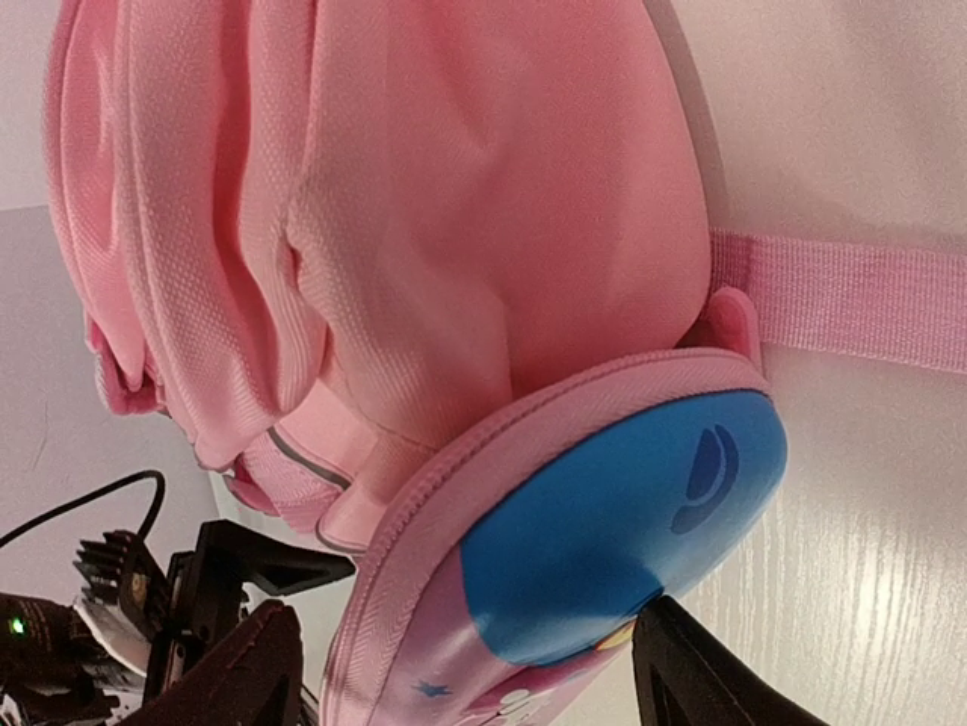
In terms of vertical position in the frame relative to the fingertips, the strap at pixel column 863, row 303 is further up.
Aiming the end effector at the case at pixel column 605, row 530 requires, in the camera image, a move up.
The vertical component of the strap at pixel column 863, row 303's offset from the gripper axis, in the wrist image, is 5.6 cm up.
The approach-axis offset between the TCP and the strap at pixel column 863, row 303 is 3.4 cm.
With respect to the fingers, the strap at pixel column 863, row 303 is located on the right.
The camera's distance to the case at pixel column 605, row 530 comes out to 8.5 cm.
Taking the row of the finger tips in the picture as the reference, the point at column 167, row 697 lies below it.
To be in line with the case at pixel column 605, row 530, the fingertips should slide 2.1 cm right.
